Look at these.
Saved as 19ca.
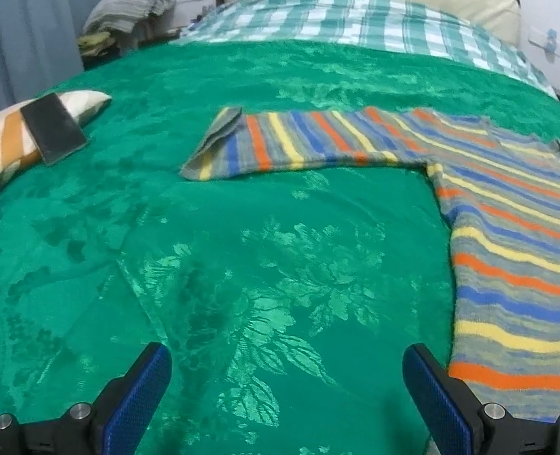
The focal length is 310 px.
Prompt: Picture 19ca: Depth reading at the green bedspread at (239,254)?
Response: 20.4 centimeters

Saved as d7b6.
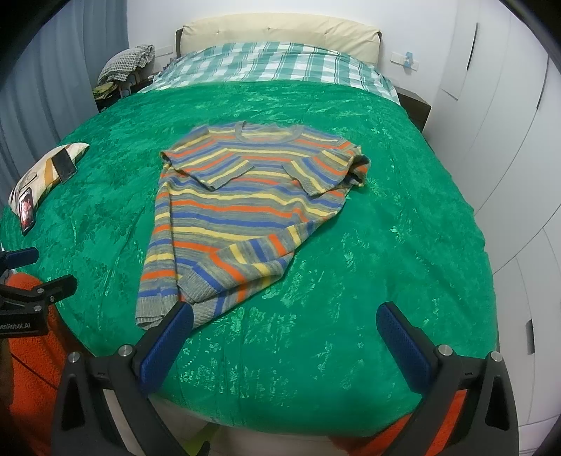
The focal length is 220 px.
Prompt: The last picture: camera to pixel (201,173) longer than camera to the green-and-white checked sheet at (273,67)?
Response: no

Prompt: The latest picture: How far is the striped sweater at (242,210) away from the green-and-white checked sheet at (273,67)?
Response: 123.4 centimeters

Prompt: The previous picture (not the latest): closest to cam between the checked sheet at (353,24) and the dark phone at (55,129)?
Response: the dark phone

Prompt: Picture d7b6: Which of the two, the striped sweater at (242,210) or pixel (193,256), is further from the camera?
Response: the striped sweater at (242,210)

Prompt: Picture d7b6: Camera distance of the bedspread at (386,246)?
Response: 31.6 centimeters

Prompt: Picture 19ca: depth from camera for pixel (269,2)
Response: 129.2 centimeters

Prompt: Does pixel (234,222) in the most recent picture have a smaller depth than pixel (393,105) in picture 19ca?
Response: yes

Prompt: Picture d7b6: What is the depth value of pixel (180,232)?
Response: 31.1 centimeters

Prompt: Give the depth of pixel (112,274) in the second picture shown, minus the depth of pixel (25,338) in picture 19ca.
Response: 11.6 centimeters

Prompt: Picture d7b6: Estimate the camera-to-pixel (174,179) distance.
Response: 38.3 centimeters

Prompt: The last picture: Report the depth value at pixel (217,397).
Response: 19.3 centimeters

